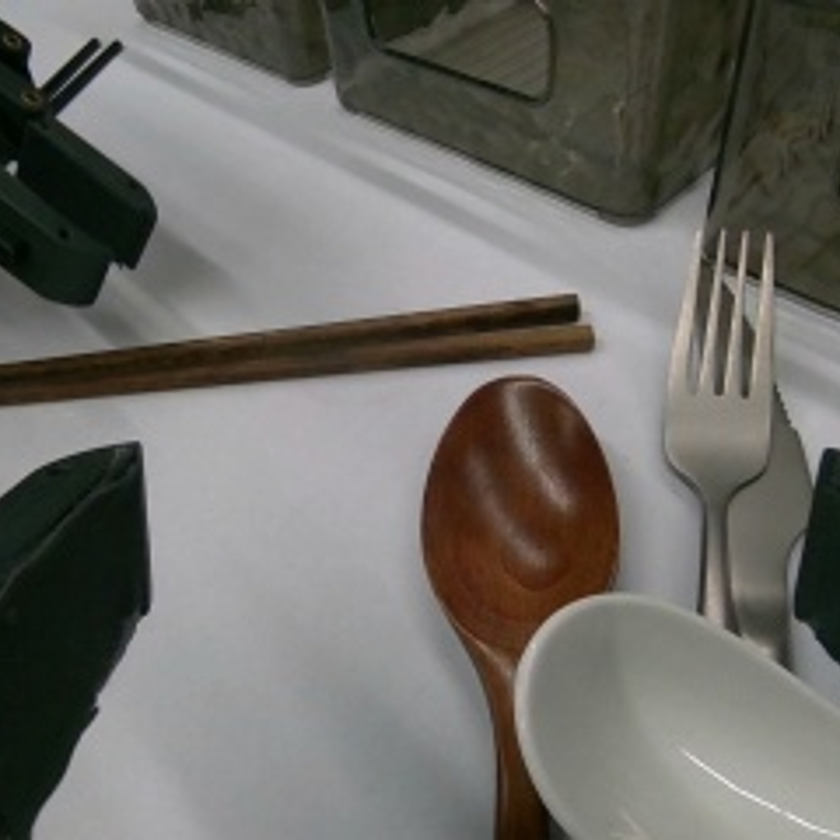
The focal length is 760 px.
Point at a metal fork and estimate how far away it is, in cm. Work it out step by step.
Location: (719, 414)
Opposite edges: (665, 427), (766, 433)
Size in the image = sqrt((766 - 665)^2 + (433 - 427)^2) = 101 px
True size: about 2.2 cm
Distance = focal length * true size / size in the image = 760 * 2.2 / 101 = 16.6 cm
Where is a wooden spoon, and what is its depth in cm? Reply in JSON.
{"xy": [523, 498], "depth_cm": 15.8}
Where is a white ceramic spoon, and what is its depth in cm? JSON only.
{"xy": [680, 743], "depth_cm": 12.0}
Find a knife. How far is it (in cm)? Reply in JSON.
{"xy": [775, 498], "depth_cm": 16.3}
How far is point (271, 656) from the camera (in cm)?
15.8
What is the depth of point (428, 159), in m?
0.277
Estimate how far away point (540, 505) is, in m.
0.157
